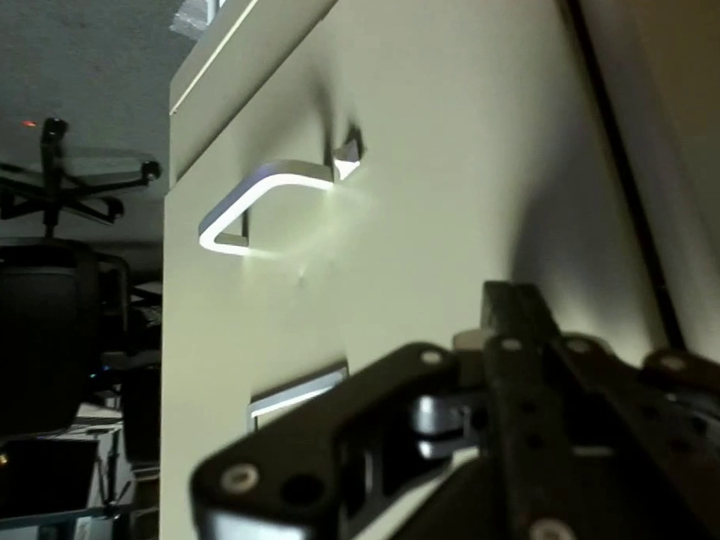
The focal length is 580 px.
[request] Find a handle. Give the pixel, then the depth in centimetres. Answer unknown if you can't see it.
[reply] (239, 201), 29.1 centimeters
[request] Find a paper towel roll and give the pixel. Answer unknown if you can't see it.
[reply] unknown
